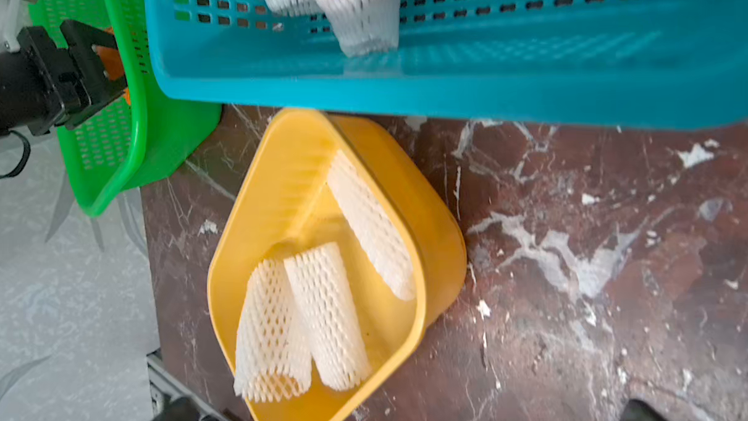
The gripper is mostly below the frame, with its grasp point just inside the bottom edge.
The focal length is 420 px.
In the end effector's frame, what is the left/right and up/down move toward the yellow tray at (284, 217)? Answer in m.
0.106 metres to the left, 0.101 metres down
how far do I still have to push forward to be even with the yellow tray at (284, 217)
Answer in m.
0.243 metres
